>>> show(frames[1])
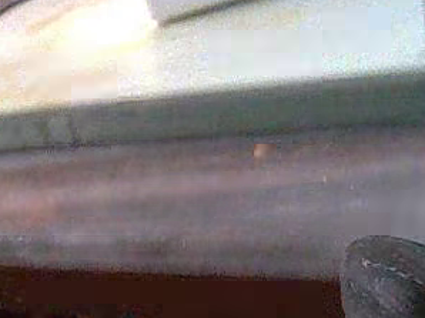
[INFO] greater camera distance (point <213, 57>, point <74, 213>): point <213, 57>
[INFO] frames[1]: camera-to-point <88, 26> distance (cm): 36.1
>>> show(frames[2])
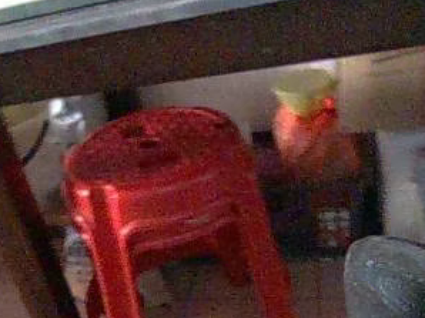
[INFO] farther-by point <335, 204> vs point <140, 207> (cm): 43.7
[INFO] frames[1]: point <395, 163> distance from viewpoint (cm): 19.4
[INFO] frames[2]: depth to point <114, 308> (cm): 85.7
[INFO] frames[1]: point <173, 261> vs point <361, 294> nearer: point <361, 294>
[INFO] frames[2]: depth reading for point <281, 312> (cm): 94.8
